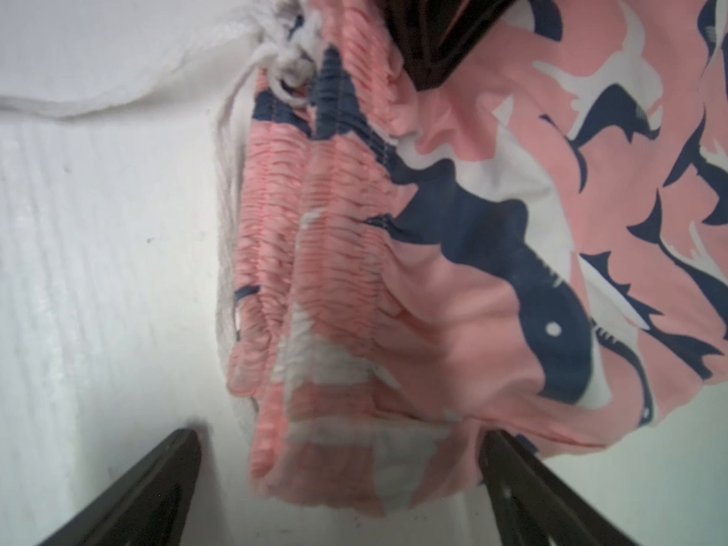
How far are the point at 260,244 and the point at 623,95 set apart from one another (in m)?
0.198

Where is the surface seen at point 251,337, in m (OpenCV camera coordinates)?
(-0.030, 0.016, 0.078)

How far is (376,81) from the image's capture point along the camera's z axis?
83 millimetres

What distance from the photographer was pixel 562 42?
0.141 metres

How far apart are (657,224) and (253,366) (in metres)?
0.241

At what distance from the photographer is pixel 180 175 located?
91 millimetres

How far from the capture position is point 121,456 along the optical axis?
83 mm

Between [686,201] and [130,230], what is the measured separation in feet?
0.974

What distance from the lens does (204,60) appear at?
9.4 cm

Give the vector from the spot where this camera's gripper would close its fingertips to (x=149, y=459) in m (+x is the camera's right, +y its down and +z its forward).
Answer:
(-0.046, -0.006, -0.022)

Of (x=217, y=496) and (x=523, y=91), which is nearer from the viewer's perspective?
(x=217, y=496)

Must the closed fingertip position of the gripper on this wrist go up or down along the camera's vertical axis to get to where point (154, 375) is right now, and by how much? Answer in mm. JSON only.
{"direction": "up", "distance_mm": 21}

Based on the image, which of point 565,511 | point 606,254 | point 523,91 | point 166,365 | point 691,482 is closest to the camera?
point 565,511

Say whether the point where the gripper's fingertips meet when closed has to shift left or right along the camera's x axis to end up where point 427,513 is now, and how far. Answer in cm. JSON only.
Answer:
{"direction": "right", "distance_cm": 3.5}

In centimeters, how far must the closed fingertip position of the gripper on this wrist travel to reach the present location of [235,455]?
3.4

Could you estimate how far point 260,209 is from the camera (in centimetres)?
8.0

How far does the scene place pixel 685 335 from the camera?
0.641ft

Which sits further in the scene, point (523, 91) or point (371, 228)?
point (523, 91)

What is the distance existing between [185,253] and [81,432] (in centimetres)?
5.4

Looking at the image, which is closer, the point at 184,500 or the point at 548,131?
the point at 184,500

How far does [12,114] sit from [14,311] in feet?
0.161

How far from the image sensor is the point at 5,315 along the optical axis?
7.1cm

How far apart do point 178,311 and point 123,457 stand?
1.64 inches

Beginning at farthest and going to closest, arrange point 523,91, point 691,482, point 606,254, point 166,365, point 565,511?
point 691,482 > point 606,254 > point 523,91 > point 166,365 > point 565,511

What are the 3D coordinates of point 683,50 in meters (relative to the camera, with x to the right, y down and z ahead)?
(0.177, -0.116, 0.188)

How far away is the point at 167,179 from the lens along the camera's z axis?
0.089 meters

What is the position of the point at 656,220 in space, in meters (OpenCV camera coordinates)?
(0.173, -0.029, 0.199)
